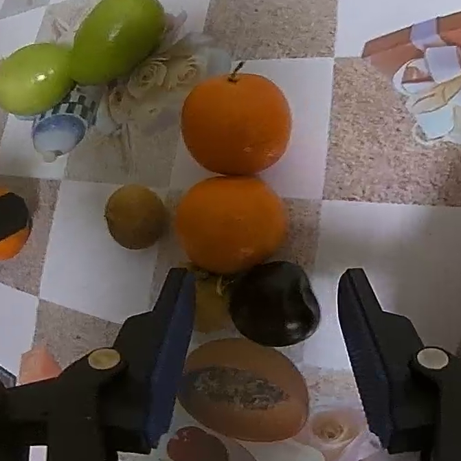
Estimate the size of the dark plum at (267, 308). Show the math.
Physical span ≈ 2.8 cm
Edge pixels: (233, 322), (313, 290)
Span in pixels = sqrt((313 - 233)^2 + (322 - 290)^2) = 86 px
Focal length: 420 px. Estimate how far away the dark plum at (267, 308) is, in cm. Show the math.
Distance from the camera = focal length * physical span / span in pixels = 420 * 2.8 / 86 = 13.7 cm
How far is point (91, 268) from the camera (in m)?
0.175
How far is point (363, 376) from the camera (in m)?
0.088
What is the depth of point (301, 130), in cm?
16.4
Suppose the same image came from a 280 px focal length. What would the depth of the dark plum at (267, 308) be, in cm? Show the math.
Distance from the camera = focal length * physical span / span in pixels = 280 * 2.8 / 86 = 9.1 cm
